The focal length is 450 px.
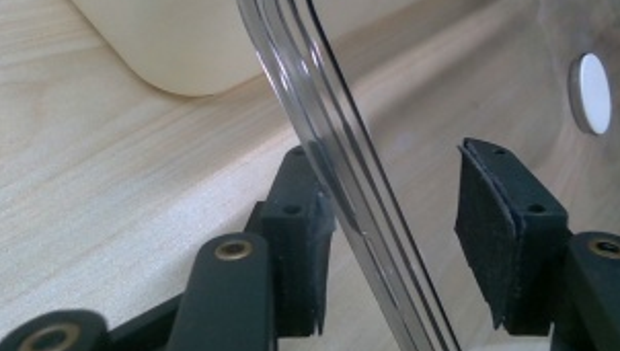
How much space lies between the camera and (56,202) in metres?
0.144

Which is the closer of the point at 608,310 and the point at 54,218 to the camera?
the point at 608,310

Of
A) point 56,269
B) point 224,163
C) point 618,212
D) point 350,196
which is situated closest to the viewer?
point 350,196

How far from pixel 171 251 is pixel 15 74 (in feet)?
0.274

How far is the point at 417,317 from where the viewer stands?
3.52 inches

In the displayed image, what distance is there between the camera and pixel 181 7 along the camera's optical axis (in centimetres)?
13.3

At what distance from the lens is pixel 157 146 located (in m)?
0.164

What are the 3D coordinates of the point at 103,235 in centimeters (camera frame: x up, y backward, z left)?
(-1.8, -14.4, 6.3)

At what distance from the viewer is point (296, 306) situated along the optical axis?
0.259 feet

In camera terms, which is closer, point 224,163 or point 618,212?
point 224,163

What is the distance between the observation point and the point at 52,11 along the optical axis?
17.8cm

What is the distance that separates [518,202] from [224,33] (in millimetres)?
110

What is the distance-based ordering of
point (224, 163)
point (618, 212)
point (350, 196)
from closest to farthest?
point (350, 196) < point (224, 163) < point (618, 212)

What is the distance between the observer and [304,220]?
0.076 m

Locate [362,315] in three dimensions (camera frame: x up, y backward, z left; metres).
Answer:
(-0.049, -0.157, -0.019)

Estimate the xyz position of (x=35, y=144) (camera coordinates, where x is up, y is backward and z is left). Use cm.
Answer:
(1.0, -15.1, 8.8)

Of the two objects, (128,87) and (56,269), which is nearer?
(56,269)

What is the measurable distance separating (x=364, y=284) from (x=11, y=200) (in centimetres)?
11.5

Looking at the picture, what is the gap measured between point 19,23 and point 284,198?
0.488 feet

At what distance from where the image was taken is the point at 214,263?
0.070 meters

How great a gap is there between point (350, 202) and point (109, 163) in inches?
4.04

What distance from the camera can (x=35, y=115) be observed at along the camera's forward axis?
15.6 centimetres
